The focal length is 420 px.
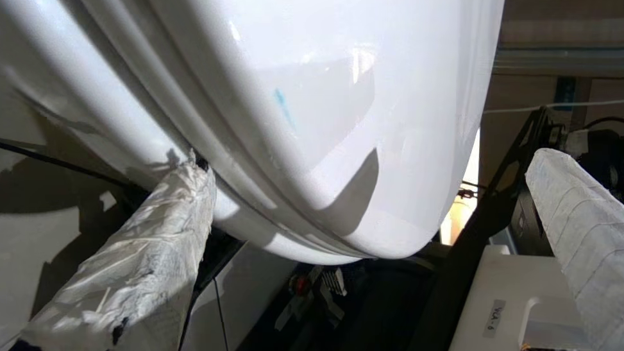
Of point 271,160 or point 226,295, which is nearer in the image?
point 271,160

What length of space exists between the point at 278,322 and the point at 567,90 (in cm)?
106.3

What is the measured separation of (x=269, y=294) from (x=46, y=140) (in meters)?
0.311

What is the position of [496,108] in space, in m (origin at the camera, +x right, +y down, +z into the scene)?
(0.571, -0.208, 1.254)

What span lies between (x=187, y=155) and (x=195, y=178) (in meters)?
0.010

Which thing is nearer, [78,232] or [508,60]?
[78,232]

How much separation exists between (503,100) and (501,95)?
0.017 meters

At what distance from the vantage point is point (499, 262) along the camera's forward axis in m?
0.391

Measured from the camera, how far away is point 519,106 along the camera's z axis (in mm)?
1220

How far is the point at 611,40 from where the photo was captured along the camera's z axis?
1.023m

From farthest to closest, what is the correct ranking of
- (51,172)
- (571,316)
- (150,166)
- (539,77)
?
(539,77) → (51,172) → (571,316) → (150,166)

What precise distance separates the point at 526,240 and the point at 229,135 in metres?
0.455

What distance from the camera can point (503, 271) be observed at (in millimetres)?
378

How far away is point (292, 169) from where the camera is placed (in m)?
0.127

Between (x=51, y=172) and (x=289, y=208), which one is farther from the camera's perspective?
(x=51, y=172)

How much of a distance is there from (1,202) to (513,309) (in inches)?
20.78

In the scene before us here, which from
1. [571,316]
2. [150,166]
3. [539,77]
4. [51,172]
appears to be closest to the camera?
[150,166]

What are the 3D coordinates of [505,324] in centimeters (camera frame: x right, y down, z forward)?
(16.0, 12.3, 33.0)

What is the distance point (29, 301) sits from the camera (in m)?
0.500

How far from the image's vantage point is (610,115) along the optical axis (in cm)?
109.3

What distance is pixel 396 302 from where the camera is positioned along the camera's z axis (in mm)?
444

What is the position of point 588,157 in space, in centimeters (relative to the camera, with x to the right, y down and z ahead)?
(37.4, -2.4, 53.8)

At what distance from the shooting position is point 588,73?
42.39 inches
